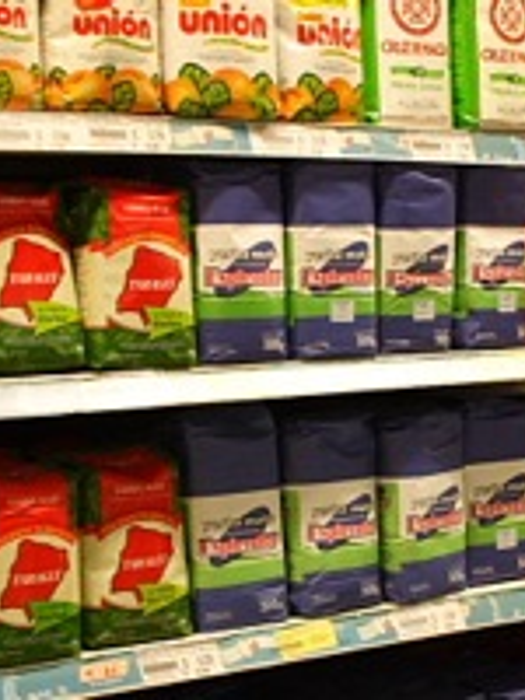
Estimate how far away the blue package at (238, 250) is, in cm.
175.6
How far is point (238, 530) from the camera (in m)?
1.784
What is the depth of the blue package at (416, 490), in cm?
191.9
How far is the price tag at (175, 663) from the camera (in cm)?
171.3
